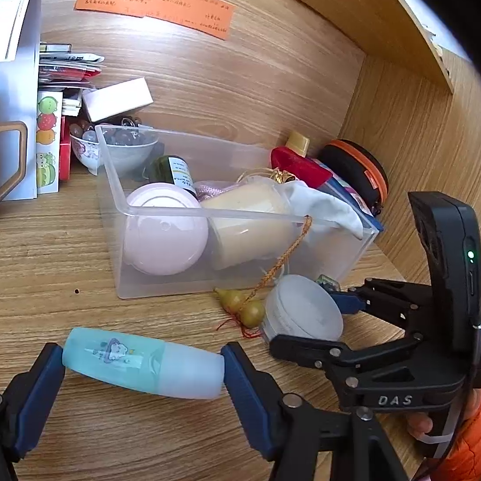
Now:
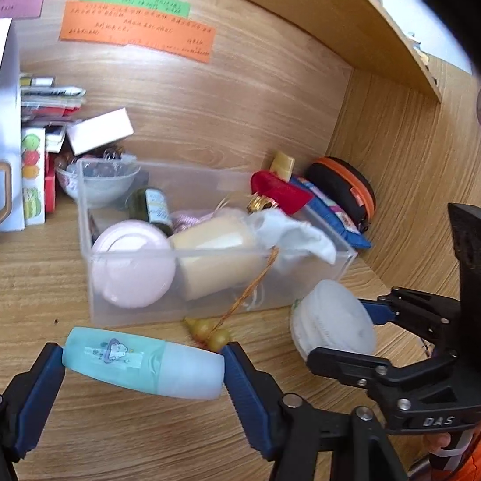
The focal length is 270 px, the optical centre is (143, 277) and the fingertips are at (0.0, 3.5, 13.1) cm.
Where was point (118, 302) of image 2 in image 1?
[147, 268]
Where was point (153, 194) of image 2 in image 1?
[176, 161]
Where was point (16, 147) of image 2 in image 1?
[32, 109]
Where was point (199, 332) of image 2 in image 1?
[231, 303]
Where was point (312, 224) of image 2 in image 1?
[338, 198]
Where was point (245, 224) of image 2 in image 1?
[276, 192]
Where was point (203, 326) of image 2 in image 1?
[234, 297]
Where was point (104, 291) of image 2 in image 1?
[133, 254]
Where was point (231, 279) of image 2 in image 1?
[263, 248]
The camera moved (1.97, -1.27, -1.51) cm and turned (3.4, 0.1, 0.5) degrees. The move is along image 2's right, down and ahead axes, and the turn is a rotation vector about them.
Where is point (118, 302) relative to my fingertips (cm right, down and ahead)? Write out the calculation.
Match in image 1: (147, 268)
Lens distortion: small
Without the rotation = (147, 268) rotated by (-3.4, -0.1, -0.5) degrees = (147, 284)
Disparity in x = 147 - 118 = 29 px
Pixels from centre = 147 - 143 = 4 px
Depth = (focal length * move right - pixels from centre * move ahead) / disparity = (270 * 1.97 - 4 * (-1.51)) / 29 = (531.9 - (-6.04)) / 29 = 537.94 / 29 = 18.5 cm
Right of the camera = (x - centre x) * depth / focal length = (118 - 143) * 18.5 / 270 = -1.7 cm
Down from the camera = (y - centre y) * depth / focal length = (302 - 277) * 18.5 / 270 = 1.7 cm
From the fingertips = (right, down, depth) - fingertips = (-1.7, 1.7, 18.5) - (0.0, 3.5, 13.1) = (-1.7, -1.8, 5.4) cm
Between the fingers? no
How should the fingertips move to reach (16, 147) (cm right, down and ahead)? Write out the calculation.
Match in image 1: (32, 109)
Lens distortion: significant, but it mostly cancels in the depth
Without the rotation = (32, 109) rotated by (-3.4, -0.1, -0.5) degrees = (34, 131)
Disparity in x = 34 - 16 = 18 px
Pixels from centre = 34 - 143 = -109 px
Depth = (focal length * move right - pixels from centre * move ahead) / disparity = (270 * 1.97 - (-109) * (-1.51)) / 18 = (531.9 - 164.59) / 18 = 367.31 / 18 = 20.4 cm
Right of the camera ~ -11.5 cm
Down from the camera ~ -11.8 cm
From the fingertips = (right, down, depth) - fingertips = (-11.5, -11.8, 20.4) - (0.0, 3.5, 13.1) = (-11.5, -15.3, 7.3) cm
Between the fingers? no
